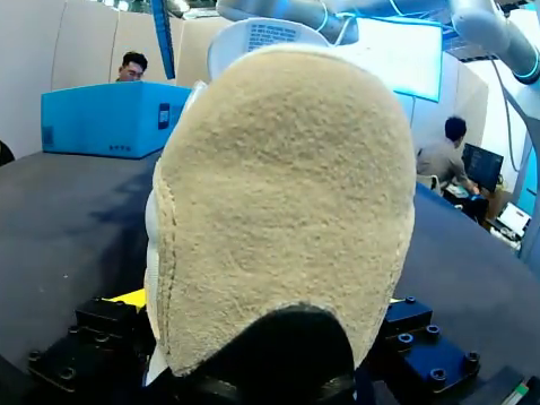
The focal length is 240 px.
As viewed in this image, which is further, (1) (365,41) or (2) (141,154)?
(1) (365,41)

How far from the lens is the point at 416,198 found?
404mm

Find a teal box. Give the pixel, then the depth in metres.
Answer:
(110, 119), 0.343 metres

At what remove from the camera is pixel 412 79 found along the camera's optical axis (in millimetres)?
1367

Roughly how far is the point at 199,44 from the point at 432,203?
106.50 inches

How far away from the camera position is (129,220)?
19.6 cm

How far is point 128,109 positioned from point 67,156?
6.99 inches

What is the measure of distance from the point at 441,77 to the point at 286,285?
1.933 meters

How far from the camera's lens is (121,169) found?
12.63 inches

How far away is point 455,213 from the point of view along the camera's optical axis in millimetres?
365

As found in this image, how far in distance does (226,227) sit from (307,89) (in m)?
0.035

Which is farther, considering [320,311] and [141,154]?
[141,154]

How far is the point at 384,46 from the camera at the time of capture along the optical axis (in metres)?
1.396

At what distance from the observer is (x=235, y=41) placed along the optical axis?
0.120m

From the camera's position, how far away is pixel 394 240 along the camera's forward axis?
5.5 cm

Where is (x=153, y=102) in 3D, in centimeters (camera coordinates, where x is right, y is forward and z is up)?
(-21.6, 37.9, 18.7)

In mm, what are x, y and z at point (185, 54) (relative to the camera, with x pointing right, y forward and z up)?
(-932, 2217, 1677)

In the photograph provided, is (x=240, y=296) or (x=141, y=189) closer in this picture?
(x=240, y=296)
